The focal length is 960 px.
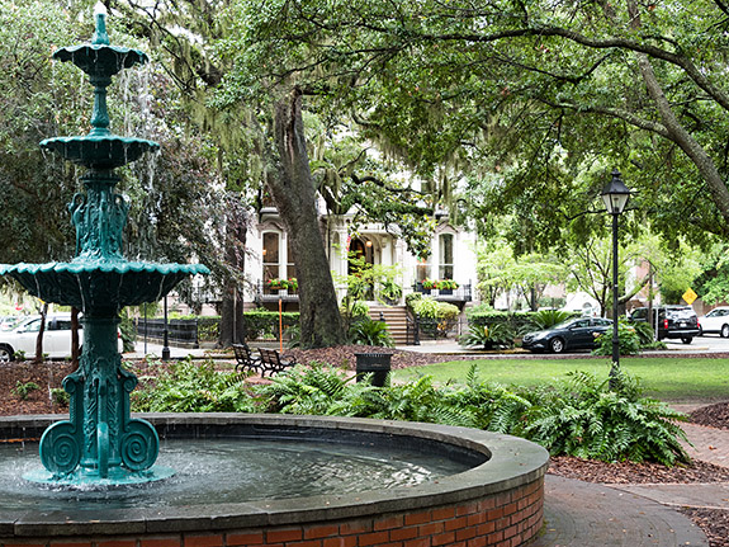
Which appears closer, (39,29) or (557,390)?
(557,390)

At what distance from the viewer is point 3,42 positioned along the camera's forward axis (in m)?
17.4

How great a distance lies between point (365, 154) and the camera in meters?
37.6

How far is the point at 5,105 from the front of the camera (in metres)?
17.3

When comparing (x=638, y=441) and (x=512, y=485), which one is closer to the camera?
(x=512, y=485)

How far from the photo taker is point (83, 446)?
7.92 m

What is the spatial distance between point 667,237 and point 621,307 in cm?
2908

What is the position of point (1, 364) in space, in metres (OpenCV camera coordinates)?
(-8.44, 2.12, 22.19)

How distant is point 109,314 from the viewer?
26.4 ft

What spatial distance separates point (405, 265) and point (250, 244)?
8.18m

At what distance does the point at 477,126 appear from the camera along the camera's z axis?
1846 cm

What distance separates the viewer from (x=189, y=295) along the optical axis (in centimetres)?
2153

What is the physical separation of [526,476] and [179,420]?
16.8ft

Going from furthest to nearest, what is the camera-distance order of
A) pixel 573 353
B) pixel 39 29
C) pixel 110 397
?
pixel 573 353, pixel 39 29, pixel 110 397

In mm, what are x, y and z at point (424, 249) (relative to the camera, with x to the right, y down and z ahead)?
(2341, -946, 38105)

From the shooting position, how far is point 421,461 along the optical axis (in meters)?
9.15

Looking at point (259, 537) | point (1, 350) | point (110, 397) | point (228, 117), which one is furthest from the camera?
point (1, 350)

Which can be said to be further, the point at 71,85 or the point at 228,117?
the point at 228,117

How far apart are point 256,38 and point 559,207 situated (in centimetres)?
1395

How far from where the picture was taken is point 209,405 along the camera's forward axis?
12.9m

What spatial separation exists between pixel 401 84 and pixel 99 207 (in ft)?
30.1

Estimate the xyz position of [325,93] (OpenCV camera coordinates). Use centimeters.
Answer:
(-82, -375, 2016)

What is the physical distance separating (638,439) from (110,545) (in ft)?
24.7
